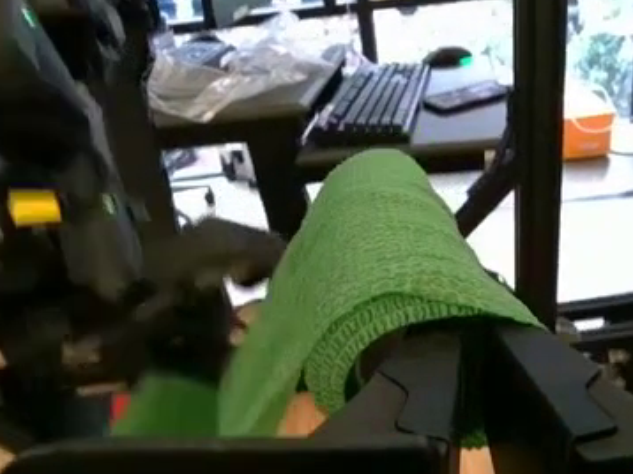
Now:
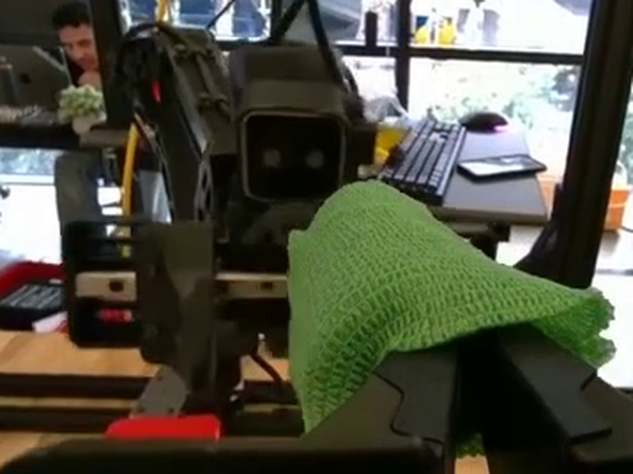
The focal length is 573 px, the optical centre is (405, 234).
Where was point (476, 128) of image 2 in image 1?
[440, 64]
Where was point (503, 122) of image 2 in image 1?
[467, 54]
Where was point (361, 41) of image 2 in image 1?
[320, 2]
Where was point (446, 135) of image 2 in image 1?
[409, 75]
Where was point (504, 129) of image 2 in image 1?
[469, 61]
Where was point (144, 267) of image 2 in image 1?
moved
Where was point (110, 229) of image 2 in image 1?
moved
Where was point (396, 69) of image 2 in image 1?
[360, 25]
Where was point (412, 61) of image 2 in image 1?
[375, 14]
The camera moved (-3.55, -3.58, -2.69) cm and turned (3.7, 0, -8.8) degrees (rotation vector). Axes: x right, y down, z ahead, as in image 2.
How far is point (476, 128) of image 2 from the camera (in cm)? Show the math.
Match in image 1: (440, 64)
Lens distortion: small
Without the rotation = (440, 64) rotated by (-3.7, 0, 8.8) degrees = (462, 111)
Parallax in y = 111 - 128 = -17 px
Pixels from centre = 111 - 234 = -123 px
Depth = (focal length * move down - pixels from centre * move ahead) / parallax = (573 * (-3.58) - (-123) * (-2.69)) / (-17) = (-2051.34 - 330.87) / (-17) = -2382.21 / (-17) = 140.1 cm
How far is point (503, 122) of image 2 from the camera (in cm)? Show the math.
Match in image 1: (467, 54)
Lens distortion: small
Without the rotation = (467, 54) rotated by (-3.7, 0, 8.8) degrees = (489, 105)
Parallax in y = 105 - 122 = -17 px
Pixels from centre = 105 - 234 = -129 px
Depth = (focal length * move down - pixels from centre * move ahead) / parallax = (573 * (-3.58) - (-129) * (-2.69)) / (-17) = (-2051.34 - 347.01) / (-17) = -2398.35 / (-17) = 141.1 cm
